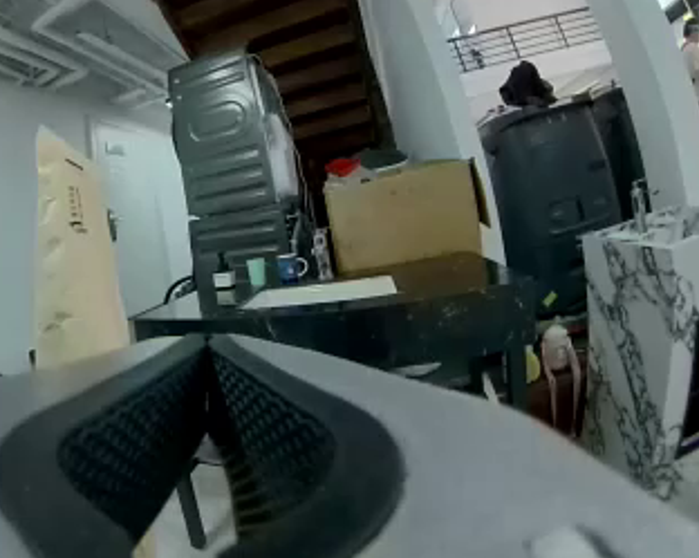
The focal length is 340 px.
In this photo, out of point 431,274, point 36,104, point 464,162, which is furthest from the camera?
point 36,104

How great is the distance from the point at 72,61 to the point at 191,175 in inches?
62.56

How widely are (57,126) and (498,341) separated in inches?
123.98

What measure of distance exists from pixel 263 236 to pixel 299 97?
5.535 feet

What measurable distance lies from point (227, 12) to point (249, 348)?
7.892ft

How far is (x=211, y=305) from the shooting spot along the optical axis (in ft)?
3.554

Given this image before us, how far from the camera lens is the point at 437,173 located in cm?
119.7

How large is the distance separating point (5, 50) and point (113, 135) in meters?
1.486

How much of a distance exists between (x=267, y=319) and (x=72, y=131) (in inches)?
109.01

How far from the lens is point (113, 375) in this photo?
0.255 ft

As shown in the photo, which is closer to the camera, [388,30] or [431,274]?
[431,274]

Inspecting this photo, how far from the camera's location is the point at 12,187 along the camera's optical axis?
1527 millimetres

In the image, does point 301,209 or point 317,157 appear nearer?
point 301,209

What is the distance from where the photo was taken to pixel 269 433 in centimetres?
9.2

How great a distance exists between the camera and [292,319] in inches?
32.48

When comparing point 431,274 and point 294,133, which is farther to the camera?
point 294,133

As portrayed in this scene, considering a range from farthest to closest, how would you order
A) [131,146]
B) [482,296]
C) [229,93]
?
[131,146], [229,93], [482,296]

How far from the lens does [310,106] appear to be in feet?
8.532

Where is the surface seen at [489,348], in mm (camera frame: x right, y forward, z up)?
(308, 807, -158)

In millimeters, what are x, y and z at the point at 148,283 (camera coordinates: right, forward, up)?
(-1966, 3077, -145)

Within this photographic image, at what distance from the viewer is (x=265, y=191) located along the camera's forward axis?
148.3cm

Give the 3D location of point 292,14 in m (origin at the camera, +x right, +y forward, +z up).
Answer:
(-0.258, 1.821, 1.740)

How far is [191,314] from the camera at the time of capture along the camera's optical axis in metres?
0.928
